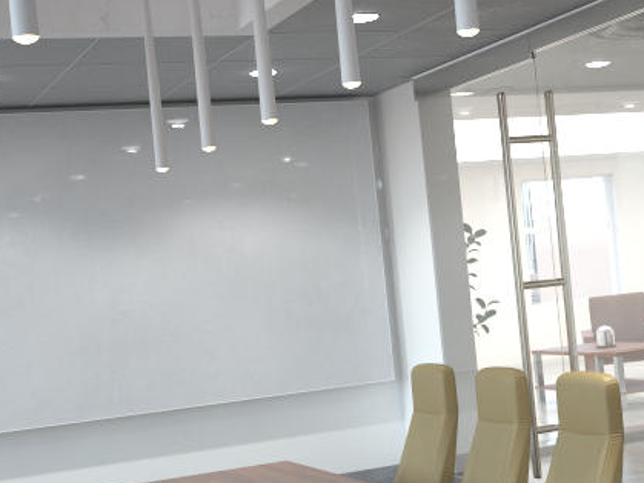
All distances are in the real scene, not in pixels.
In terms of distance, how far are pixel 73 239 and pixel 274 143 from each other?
1874 mm

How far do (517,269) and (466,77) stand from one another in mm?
1714

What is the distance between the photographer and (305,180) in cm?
1180

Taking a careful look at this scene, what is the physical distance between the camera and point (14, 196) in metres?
11.0

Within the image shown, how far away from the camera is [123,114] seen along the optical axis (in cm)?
1130

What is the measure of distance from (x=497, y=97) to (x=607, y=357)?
6.69 ft

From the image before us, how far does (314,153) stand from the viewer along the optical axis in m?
11.8

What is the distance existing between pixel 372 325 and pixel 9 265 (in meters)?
3.08

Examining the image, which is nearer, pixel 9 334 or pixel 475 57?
pixel 475 57

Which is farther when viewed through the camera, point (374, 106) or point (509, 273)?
point (374, 106)

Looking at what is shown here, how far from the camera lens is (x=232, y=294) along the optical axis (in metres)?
11.5

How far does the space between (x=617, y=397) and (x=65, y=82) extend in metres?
5.71

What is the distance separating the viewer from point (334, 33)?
895 centimetres

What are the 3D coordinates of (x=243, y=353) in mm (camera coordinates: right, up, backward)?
(-651, -937, -11522)

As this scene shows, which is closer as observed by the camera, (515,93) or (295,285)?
(515,93)

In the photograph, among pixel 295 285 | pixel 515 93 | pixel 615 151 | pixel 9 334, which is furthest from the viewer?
pixel 295 285

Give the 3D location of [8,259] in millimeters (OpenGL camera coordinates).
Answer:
(-2427, -145, -10921)

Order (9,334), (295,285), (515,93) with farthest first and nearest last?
(295,285)
(9,334)
(515,93)

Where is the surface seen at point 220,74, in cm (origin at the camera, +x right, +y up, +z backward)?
(-74, 123, -1031)

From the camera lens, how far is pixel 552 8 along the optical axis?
873cm

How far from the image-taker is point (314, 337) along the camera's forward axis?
1174 centimetres

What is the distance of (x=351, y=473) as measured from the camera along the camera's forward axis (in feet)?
39.3

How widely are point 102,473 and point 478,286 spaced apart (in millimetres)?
3451
